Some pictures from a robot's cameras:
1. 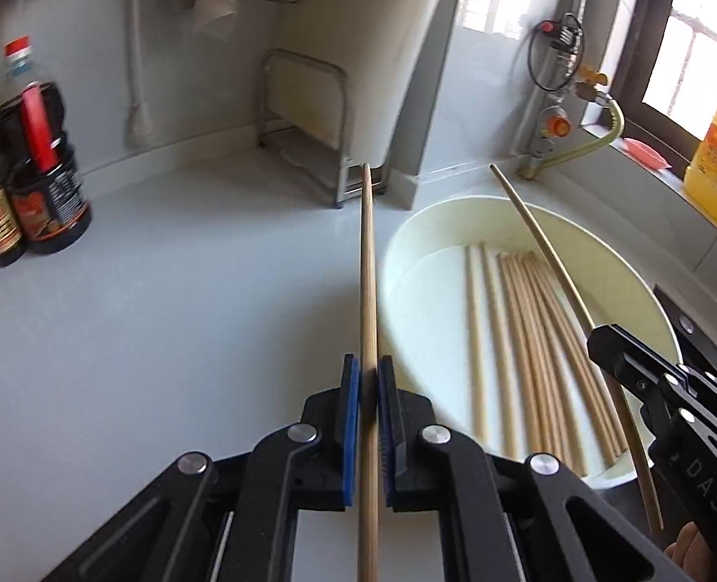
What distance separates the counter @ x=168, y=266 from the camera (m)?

0.322

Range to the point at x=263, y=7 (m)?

0.360

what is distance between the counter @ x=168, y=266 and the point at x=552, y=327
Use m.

0.383

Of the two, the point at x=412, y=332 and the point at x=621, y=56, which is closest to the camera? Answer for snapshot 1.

point at x=412, y=332

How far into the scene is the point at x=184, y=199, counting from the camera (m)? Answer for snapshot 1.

0.403

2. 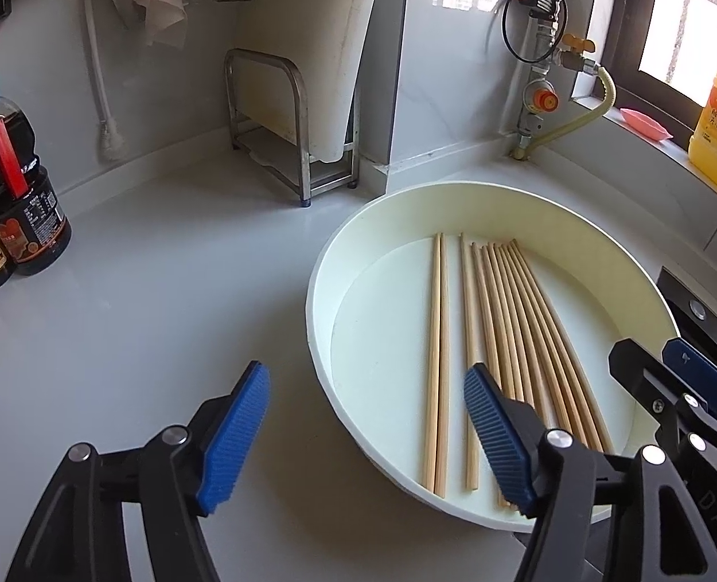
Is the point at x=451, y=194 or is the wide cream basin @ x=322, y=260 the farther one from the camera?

point at x=451, y=194

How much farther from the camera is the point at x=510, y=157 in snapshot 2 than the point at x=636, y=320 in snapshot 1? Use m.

0.254

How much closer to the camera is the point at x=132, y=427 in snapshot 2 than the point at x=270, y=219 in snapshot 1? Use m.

0.178

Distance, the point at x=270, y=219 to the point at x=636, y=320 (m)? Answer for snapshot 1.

0.423

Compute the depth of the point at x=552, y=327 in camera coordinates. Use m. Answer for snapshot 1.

0.293

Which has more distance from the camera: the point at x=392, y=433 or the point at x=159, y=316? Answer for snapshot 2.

point at x=159, y=316

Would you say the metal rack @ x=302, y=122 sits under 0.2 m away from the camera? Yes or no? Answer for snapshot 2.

No

